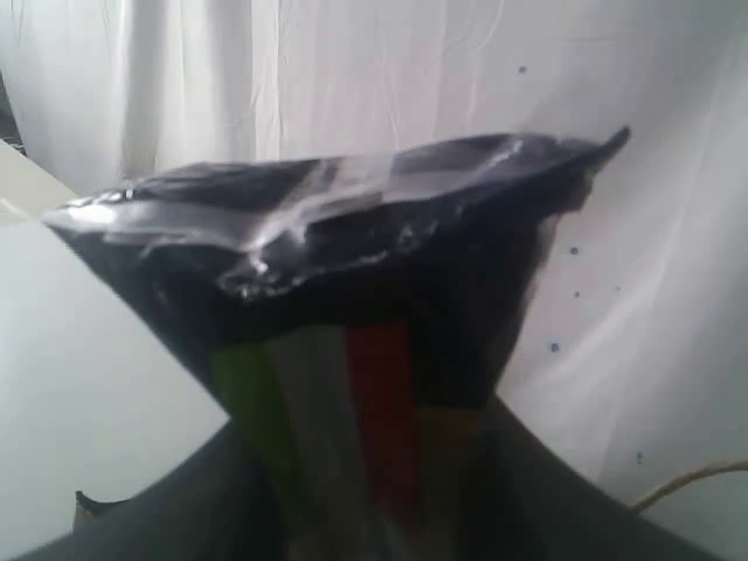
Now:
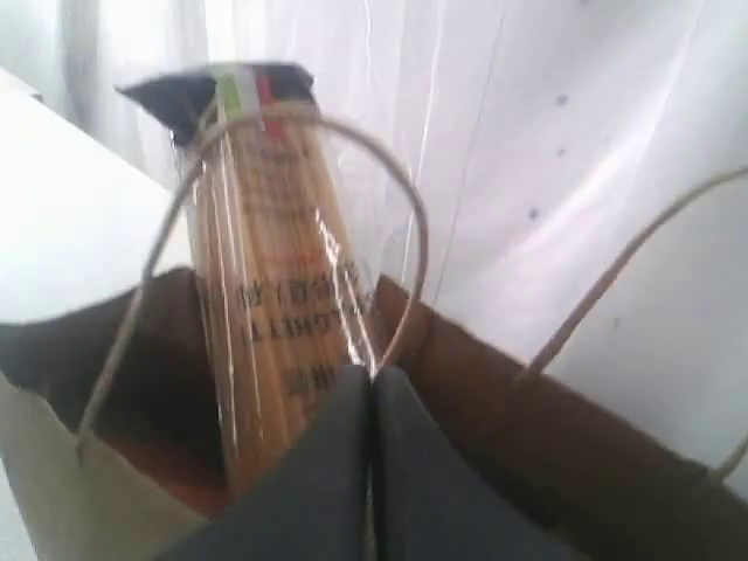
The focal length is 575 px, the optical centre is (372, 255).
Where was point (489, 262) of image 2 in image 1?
[513, 389]
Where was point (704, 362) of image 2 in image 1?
[722, 505]
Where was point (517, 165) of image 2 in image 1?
[537, 301]
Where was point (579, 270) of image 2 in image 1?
[599, 404]
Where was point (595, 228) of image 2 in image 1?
[613, 365]
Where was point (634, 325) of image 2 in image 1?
[654, 463]
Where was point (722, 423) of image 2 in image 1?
out of view
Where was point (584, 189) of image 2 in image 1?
[601, 328]
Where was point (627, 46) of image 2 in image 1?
[632, 208]
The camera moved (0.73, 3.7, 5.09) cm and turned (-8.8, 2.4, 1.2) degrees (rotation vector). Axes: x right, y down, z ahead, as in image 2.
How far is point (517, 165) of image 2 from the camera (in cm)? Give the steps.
Match in image 1: (537, 301)
Lens distortion: small
Corrected for the turn = (537, 301) rotated by (8.8, -2.4, -1.2) degrees = (511, 209)
Parallax in y = 209 - 165 = 44 px
Pixels from centre = 209 - 255 = -46 px
Depth = (focal length * move down - pixels from centre * move ahead) / parallax = (575 * 3.7 - (-46) * 5.09) / 44 = (2127.5 - (-234.14)) / 44 = 2361.64 / 44 = 53.7 cm
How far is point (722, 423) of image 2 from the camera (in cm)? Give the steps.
Match in image 1: out of view, so can't triangulate
Estimated depth ≈ 44.5 cm
